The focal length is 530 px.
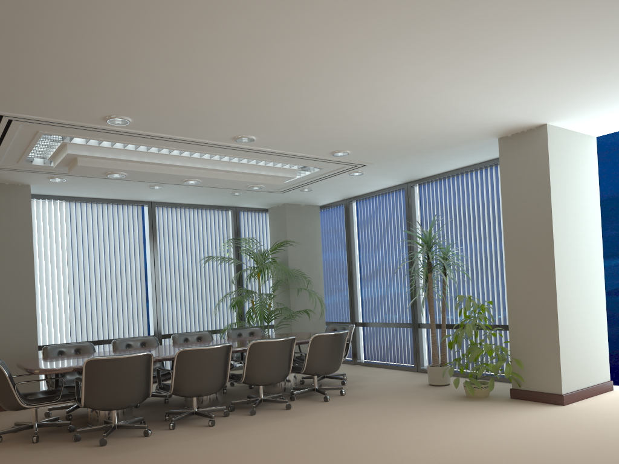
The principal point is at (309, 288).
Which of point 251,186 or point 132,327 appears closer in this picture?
point 251,186

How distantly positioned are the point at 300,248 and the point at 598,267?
5.19 m

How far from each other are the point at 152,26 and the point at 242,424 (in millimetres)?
3846

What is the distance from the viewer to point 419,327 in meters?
8.48

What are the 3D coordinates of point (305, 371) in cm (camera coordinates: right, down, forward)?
(-5, 102, 659)

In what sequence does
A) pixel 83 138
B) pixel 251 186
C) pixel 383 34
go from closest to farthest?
pixel 383 34 → pixel 83 138 → pixel 251 186

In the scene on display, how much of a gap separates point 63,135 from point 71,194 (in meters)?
3.06

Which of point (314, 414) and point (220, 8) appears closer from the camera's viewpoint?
point (220, 8)

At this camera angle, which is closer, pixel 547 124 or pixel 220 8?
pixel 220 8

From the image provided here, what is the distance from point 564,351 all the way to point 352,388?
9.12 ft

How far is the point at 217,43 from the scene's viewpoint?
11.7 ft

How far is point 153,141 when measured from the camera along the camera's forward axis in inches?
220

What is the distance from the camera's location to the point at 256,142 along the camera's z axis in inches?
232

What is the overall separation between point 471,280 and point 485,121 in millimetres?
2827

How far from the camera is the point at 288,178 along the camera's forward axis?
289 inches

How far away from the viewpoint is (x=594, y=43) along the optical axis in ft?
12.6

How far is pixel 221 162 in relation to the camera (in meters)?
6.64

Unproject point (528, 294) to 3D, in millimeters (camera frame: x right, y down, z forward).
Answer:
(2459, 66, 5999)

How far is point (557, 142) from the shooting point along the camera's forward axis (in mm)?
5864

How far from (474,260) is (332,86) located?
163 inches

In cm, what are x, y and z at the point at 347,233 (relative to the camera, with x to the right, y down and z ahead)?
(70, -101, 976)

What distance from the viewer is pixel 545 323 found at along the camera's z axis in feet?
19.2

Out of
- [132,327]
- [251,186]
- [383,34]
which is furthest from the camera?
[132,327]
